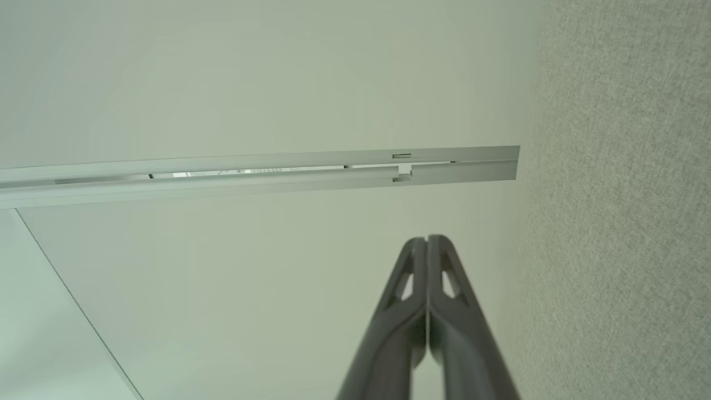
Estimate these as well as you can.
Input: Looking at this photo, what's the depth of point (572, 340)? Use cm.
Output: Approx. 26.6 cm.
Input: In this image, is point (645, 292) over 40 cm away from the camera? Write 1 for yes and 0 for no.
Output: 0
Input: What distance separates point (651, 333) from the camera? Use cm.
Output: Approx. 17.1 cm.
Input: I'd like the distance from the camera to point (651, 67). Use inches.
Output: Approx. 6.5 in.
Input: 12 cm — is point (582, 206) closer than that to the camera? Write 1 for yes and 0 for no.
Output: 0
